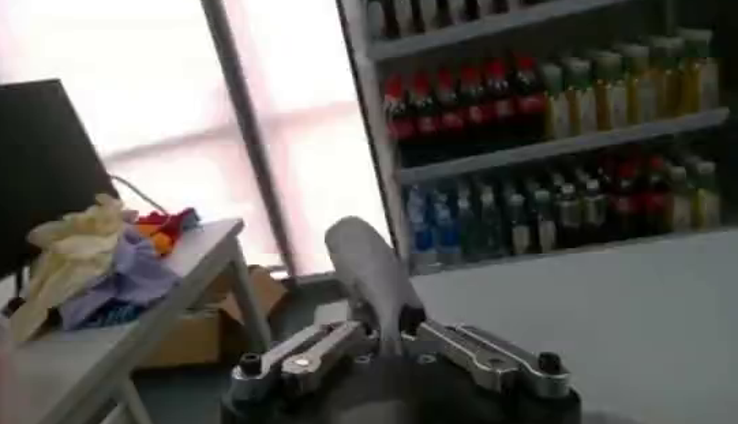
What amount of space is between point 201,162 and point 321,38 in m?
0.830

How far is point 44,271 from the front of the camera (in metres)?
0.742

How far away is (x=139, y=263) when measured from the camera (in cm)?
77.5

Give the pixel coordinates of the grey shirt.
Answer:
(364,265)

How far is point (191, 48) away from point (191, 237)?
128.4cm

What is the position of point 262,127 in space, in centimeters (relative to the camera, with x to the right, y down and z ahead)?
(-48.8, -38.7, 204.0)

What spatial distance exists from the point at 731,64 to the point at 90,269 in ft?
4.932

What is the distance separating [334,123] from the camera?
200.0 cm

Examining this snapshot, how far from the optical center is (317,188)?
2117mm

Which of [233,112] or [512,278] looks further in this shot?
[233,112]

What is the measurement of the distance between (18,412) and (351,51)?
959 mm

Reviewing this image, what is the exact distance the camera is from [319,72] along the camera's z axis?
192.9cm

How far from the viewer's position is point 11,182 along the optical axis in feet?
2.686

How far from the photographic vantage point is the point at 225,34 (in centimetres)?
188.8

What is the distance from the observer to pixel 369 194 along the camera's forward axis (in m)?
2.098

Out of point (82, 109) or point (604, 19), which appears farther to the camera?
point (82, 109)

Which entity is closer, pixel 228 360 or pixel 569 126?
pixel 569 126

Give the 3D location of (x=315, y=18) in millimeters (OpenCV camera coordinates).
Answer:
(-223, -808, 1854)
